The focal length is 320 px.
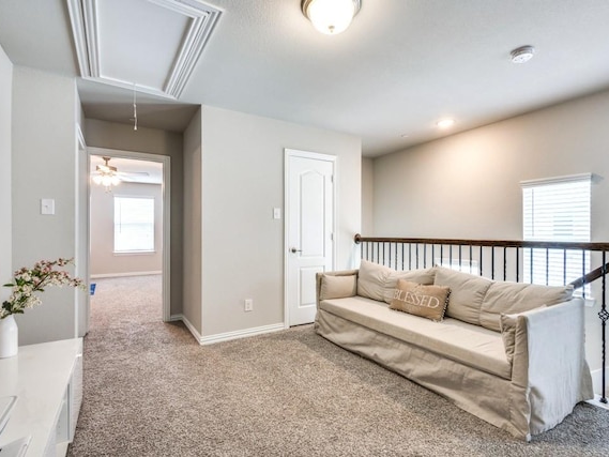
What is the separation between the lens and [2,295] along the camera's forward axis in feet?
7.68

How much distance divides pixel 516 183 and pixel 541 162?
33 centimetres

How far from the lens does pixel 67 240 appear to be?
2.71m

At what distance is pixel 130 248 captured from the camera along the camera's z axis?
8.40m

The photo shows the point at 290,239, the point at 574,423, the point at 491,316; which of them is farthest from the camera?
the point at 290,239

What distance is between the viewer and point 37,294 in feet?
8.52

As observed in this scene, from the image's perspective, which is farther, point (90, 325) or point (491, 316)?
point (90, 325)

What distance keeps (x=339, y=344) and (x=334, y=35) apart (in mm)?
2559

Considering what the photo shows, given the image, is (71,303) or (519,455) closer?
(519,455)

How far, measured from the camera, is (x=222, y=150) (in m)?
3.42

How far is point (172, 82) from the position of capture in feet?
9.21

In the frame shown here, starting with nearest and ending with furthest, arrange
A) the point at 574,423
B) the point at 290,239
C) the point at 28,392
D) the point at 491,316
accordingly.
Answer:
the point at 28,392
the point at 574,423
the point at 491,316
the point at 290,239

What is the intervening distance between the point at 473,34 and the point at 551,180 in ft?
6.64

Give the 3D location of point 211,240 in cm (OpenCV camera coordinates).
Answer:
(-95, 12, 335)

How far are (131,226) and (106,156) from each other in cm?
504

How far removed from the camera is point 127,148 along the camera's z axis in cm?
398

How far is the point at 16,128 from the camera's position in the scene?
2.55 m

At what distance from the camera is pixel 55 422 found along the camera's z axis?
128 cm

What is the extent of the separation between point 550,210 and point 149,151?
4645 millimetres

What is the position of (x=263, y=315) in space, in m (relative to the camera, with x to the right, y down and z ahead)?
(-0.45, 0.97, 3.65)

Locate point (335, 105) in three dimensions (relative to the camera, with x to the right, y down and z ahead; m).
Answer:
(0.33, -1.27, 3.33)

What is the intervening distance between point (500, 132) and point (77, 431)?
4657 millimetres

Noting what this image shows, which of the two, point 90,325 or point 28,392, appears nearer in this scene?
point 28,392
